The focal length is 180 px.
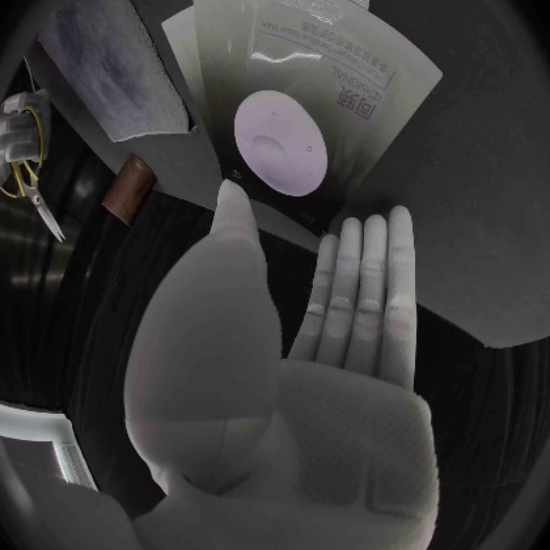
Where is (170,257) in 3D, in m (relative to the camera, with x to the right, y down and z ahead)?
(-0.505, -0.069, 0.773)

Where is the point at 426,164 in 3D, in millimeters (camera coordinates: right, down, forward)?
(94, -55, 78)

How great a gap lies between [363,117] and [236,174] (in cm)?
14.1

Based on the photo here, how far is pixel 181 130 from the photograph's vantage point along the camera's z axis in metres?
0.15

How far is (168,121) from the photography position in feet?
0.50

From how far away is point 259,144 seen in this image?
128 mm

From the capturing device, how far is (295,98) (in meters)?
0.08

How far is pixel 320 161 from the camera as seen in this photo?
112 mm

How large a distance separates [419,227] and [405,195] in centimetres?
3.2

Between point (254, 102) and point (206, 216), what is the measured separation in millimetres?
777

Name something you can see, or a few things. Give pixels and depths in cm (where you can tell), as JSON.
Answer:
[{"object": "mat", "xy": [101, 49]}, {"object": "brown cup", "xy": [127, 186], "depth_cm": 27.5}, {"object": "scissors", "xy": [36, 197]}]

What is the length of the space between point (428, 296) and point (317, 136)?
0.21 m

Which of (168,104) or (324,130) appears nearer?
(324,130)

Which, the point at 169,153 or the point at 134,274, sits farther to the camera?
the point at 134,274

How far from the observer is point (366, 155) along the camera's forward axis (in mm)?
91

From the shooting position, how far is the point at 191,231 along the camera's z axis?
79.0 centimetres

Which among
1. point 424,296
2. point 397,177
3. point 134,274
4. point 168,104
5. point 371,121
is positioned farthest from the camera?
point 134,274

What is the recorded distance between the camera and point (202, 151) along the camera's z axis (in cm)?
18.3
